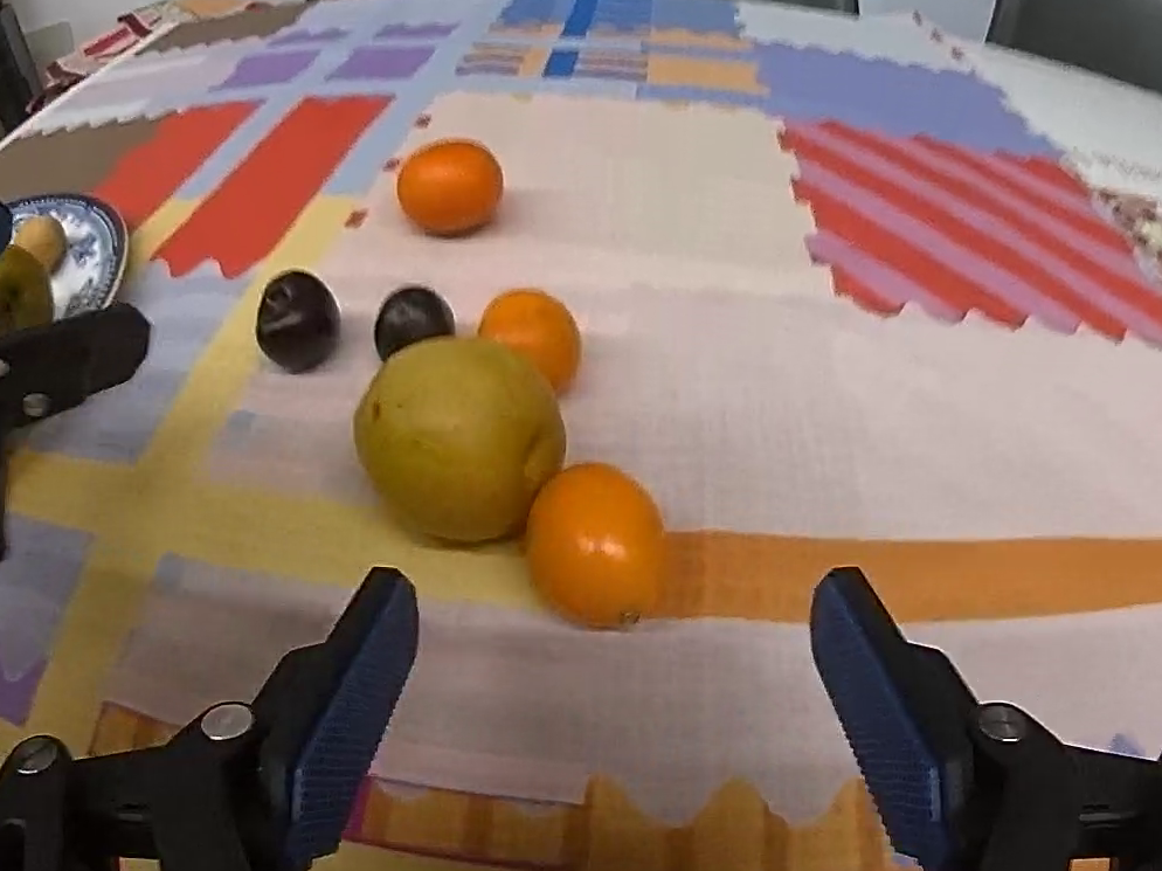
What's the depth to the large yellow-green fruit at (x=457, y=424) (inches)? ~5.8in
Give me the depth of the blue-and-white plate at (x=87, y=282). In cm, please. ~23.0cm
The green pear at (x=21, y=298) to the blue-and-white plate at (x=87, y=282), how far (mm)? ~41mm
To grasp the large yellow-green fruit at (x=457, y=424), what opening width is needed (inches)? ~1.7in
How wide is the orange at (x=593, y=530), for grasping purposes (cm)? ~3.0cm
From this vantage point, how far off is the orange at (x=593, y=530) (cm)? ~14.8cm
